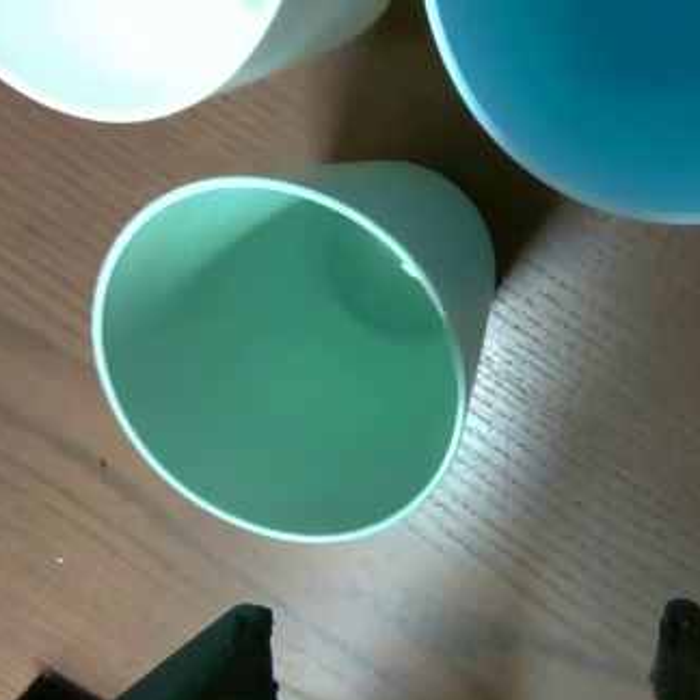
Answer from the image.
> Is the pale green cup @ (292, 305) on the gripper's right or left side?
left
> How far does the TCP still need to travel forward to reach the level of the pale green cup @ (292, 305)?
around 11.4 cm
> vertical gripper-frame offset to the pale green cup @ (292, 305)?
up: 0.8 cm
